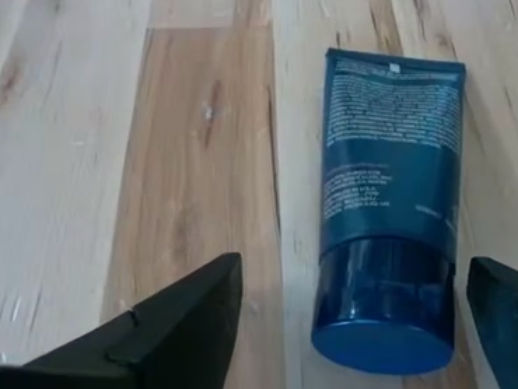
My camera shows the dark blue tube; should I move up or down in this frame to point straight at it?
Options: down | up
Answer: up
